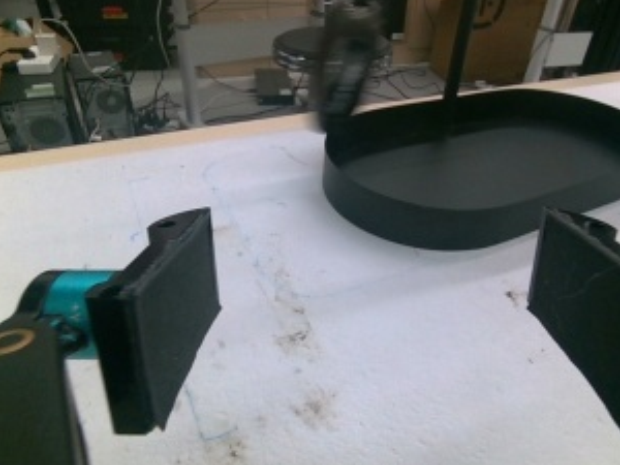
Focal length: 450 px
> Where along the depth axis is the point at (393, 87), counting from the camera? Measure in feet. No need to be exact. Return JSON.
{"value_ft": 8}
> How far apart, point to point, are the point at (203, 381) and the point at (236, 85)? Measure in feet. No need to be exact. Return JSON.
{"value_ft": 8}
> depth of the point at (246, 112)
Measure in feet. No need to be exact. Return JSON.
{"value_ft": 7}
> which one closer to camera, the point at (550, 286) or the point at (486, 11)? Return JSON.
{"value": "point at (550, 286)"}
